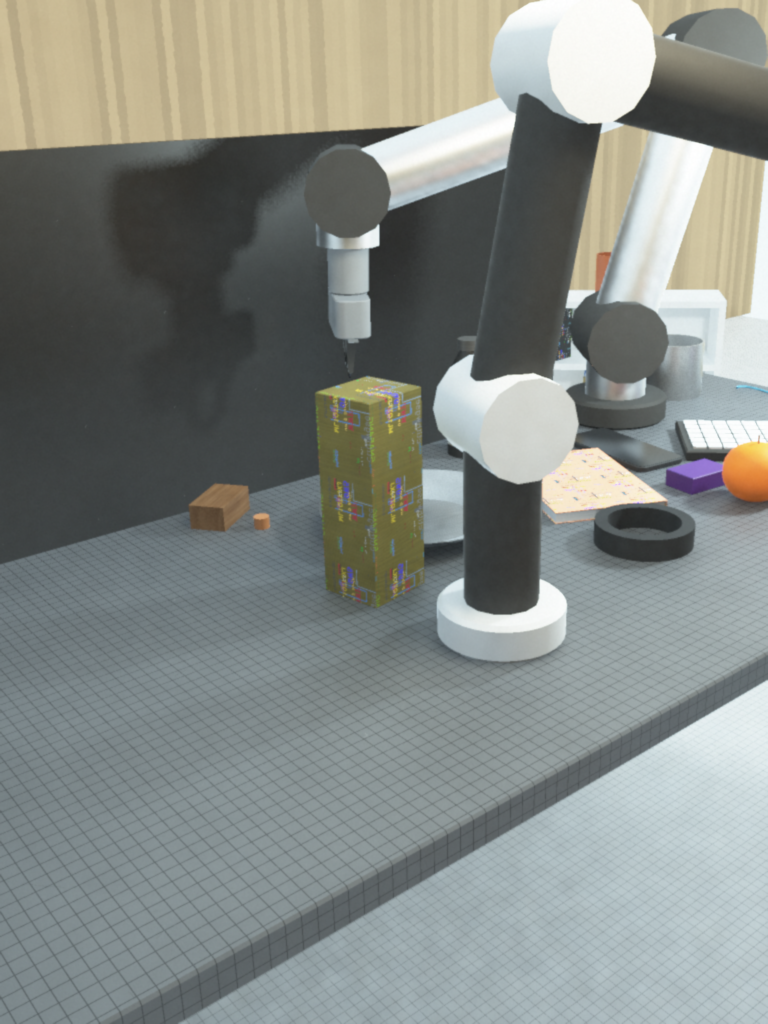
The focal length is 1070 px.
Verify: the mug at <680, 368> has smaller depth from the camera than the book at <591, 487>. No.
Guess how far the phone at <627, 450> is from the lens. 1.37 m.
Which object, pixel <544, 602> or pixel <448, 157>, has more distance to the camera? Pixel <448, 157>.
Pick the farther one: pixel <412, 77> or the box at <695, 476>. Pixel <412, 77>.
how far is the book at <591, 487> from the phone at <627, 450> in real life 0.16 m.
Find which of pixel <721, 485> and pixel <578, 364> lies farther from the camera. Pixel <578, 364>.
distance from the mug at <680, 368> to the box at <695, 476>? 0.39 m.
